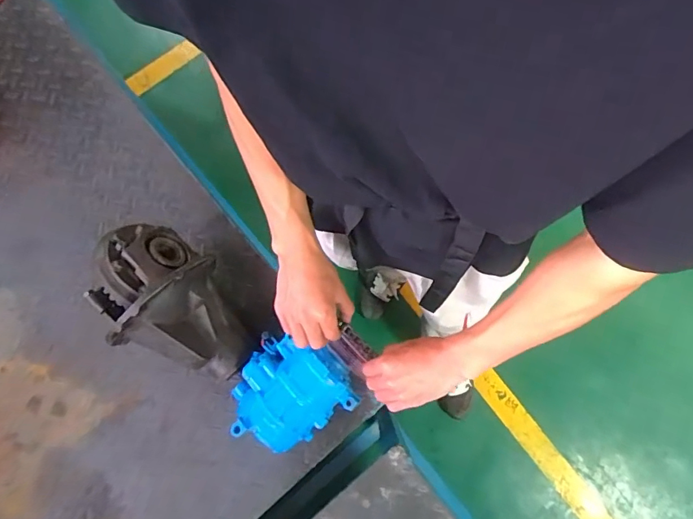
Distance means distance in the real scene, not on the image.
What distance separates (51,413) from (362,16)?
88.4 cm

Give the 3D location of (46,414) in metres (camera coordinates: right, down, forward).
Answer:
(-0.527, 0.275, 0.840)

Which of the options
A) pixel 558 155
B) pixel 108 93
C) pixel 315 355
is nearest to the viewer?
pixel 558 155

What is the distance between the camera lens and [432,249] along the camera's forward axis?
0.550 metres

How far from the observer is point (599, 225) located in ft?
1.112

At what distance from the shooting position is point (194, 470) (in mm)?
810

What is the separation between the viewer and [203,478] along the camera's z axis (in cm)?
80.3

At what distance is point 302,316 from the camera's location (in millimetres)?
553

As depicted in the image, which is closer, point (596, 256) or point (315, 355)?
point (596, 256)

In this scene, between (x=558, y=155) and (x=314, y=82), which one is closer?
(x=558, y=155)

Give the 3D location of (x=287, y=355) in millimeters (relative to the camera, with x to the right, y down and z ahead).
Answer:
(-92, 153, 725)

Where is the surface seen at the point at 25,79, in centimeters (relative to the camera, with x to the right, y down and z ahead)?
(-66.9, -37.7, 99.8)

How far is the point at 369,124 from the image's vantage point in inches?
14.36

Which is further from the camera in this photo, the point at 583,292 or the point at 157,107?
the point at 157,107

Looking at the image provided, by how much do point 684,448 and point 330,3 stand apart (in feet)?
5.955

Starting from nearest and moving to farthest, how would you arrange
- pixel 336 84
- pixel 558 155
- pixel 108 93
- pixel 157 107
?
pixel 558 155, pixel 336 84, pixel 108 93, pixel 157 107

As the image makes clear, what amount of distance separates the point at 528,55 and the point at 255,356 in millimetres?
621

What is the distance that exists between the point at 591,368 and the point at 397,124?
1509 millimetres

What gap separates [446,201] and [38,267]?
31.88 inches

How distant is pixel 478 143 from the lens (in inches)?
12.83

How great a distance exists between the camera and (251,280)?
0.865m

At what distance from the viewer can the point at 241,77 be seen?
1.129ft

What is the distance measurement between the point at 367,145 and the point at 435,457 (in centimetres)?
127.5
